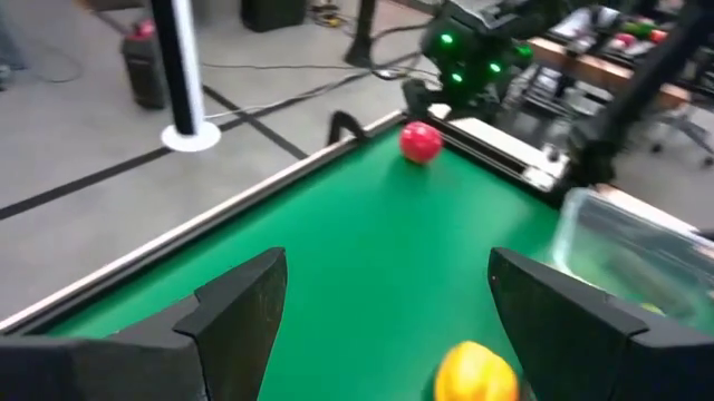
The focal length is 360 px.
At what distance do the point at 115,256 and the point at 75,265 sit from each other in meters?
0.130

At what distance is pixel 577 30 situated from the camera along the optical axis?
1666 mm

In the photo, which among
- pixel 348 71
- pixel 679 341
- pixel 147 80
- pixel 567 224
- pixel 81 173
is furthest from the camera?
pixel 348 71

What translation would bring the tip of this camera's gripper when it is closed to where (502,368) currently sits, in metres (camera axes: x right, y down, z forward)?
(0.139, 0.152, 0.263)

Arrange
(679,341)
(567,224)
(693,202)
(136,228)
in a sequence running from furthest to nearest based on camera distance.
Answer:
1. (693,202)
2. (136,228)
3. (567,224)
4. (679,341)

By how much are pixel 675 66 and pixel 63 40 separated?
3.523 metres

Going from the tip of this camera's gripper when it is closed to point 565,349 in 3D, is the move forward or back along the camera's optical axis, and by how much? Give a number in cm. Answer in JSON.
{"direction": "back", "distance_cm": 3.6}

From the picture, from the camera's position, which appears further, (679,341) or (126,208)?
(126,208)

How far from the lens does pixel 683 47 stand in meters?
0.495

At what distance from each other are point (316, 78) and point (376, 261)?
260.6 cm

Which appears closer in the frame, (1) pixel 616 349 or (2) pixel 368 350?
(1) pixel 616 349

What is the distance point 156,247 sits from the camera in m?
0.471

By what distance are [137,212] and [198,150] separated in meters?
0.522

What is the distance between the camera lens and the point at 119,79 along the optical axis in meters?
2.375

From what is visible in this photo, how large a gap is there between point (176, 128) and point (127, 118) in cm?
33.9

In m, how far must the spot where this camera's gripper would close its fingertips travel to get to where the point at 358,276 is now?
0.406

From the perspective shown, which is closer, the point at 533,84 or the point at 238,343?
the point at 238,343

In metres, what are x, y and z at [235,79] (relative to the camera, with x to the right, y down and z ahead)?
(-0.911, -0.918, 2.655)

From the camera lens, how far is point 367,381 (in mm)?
406

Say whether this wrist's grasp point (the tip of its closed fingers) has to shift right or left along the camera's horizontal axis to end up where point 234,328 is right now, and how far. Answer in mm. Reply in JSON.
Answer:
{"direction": "left", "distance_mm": 35}

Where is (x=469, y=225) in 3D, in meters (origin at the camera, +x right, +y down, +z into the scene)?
(0.188, 0.037, 0.620)

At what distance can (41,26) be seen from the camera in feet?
8.948

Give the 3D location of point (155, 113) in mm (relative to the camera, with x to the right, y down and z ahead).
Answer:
(-1234, -551, 2172)

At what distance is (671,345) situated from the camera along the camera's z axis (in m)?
0.054

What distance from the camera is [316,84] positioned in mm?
2808

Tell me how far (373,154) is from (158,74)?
1.933 meters

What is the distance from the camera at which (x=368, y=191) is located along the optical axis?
64.3cm
